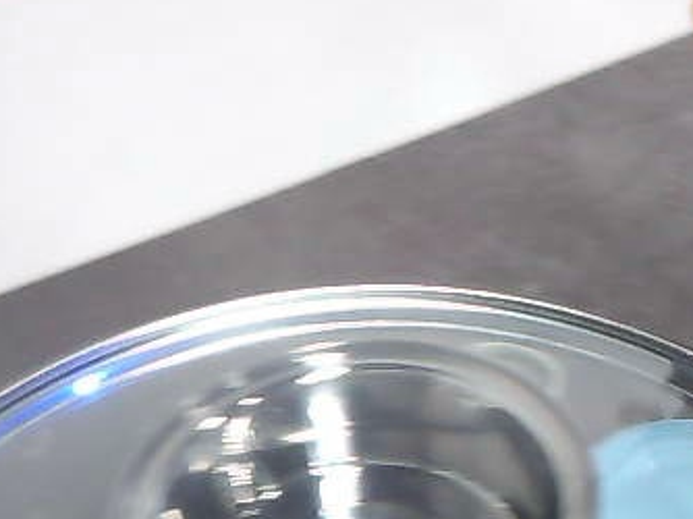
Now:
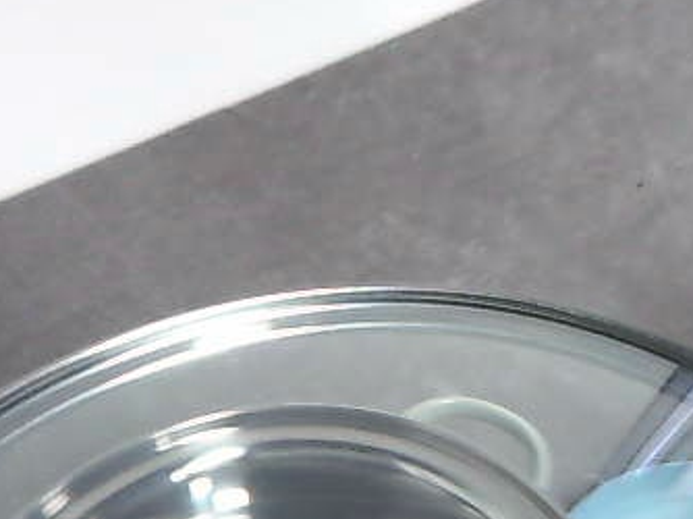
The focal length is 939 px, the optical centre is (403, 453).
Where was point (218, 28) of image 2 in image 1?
[362, 94]
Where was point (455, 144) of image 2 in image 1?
[548, 183]
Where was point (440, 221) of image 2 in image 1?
[529, 240]
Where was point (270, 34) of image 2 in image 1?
[403, 99]
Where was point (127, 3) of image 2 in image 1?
[293, 74]
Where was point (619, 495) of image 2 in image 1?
[647, 438]
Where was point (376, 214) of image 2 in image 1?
[477, 235]
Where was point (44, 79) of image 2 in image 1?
[228, 131]
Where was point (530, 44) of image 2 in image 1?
[621, 106]
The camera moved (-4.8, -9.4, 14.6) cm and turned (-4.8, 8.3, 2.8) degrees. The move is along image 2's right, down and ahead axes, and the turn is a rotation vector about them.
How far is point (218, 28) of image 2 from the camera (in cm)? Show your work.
In image 1: (362, 94)
Lens distortion: small
Corrected for the turn = (362, 94) rotated by (4.8, -8.3, -2.8) degrees = (199, -1)
Disparity in y = -1 - 28 = -29 px
Pixels from centre = -1 - 453 = -454 px
Depth = (focal length * move down - pixels from centre * move ahead) / disparity = (939 * (-9.4) - (-454) * 14.6) / (-29) = (-8826.6 - (-6628.4)) / (-29) = -2198.2 / (-29) = 75.8 cm
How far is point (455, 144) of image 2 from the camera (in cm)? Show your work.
In image 1: (548, 183)
Lens distortion: small
Corrected for the turn = (548, 183) rotated by (4.8, -8.3, -2.8) degrees = (397, 95)
Disparity in x = 397 - 455 = -58 px
Pixels from centre = 397 - 403 = -6 px
Depth = (focal length * move right - pixels from centre * move ahead) / disparity = (939 * (-4.8) - (-6) * 14.6) / (-58) = (-4507.2 - (-87.6)) / (-58) = -4419.6 / (-58) = 76.2 cm
